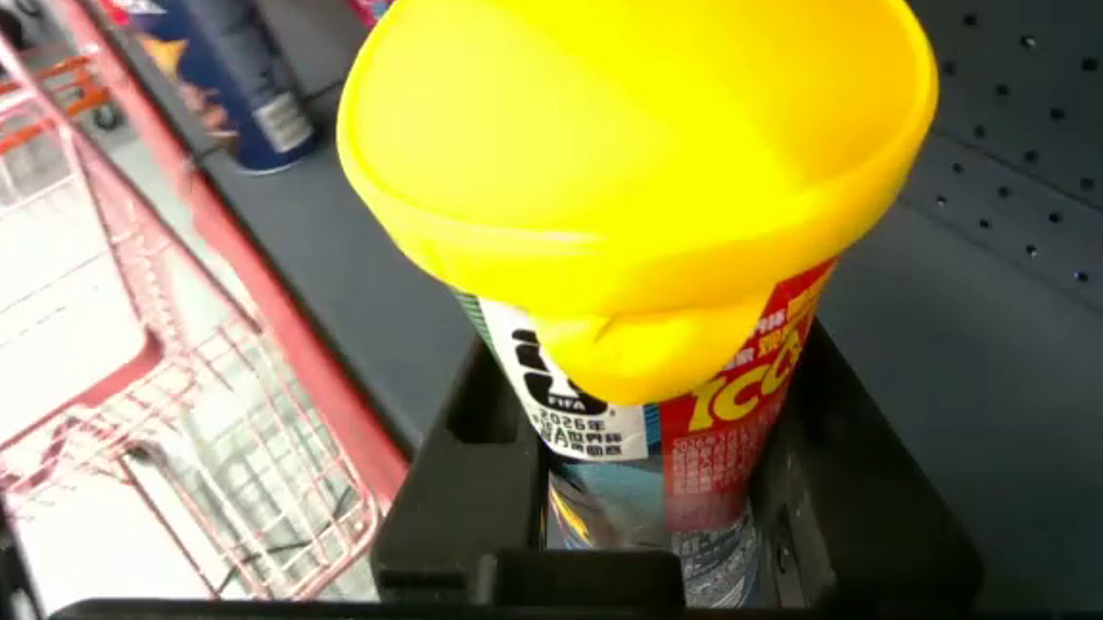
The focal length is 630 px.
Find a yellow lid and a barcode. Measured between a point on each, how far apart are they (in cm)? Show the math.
Yellow lid: pixel (637, 102), depth ≈ 5.9 cm
Barcode: pixel (284, 123), depth ≈ 40.7 cm
Difference across the image ≈ 22.2 cm
Depth difference = 40.7 - 5.9 = 34.8 cm
Straight-line distance = √(difference across the image² + depth difference²) = √(22.2² + 34.8²) = 41.3 cm
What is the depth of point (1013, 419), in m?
0.282
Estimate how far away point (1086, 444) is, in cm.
27.3
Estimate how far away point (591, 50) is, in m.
0.064
